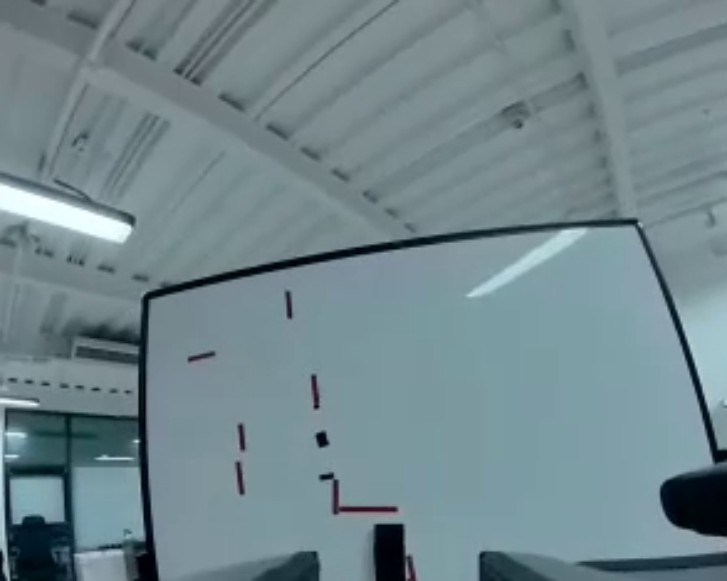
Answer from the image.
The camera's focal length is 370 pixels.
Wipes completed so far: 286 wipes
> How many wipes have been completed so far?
So far, 286 wipes have been completed.
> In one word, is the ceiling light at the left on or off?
On
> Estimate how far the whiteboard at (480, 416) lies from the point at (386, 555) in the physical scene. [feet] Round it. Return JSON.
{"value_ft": 1}
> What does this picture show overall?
It shows a whiteboard with short red strips and small black pieces on it, in a room with a white beamed ceiling.
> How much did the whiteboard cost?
Can't tell from the photo.
